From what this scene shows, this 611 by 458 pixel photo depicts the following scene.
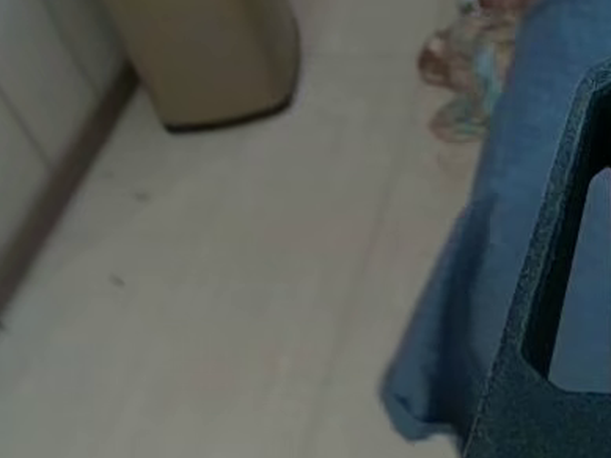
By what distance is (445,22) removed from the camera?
1.39 meters

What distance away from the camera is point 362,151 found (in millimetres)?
1300

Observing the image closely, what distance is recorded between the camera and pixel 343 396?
1.11 meters

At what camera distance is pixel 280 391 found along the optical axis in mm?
1141

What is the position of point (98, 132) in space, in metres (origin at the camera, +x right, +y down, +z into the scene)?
(-0.259, -0.130, 1.444)

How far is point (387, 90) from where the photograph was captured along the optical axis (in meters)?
1.35

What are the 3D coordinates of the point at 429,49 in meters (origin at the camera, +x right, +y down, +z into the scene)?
(0.167, -0.241, 1.366)

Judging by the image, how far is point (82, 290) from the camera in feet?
4.30

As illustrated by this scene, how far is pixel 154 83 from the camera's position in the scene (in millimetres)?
1367

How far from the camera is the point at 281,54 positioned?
1367 millimetres

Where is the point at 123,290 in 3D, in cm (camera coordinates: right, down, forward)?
(-19.9, 6.8, 129.3)

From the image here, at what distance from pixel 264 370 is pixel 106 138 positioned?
45.5 centimetres

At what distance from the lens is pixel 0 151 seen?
128.0cm
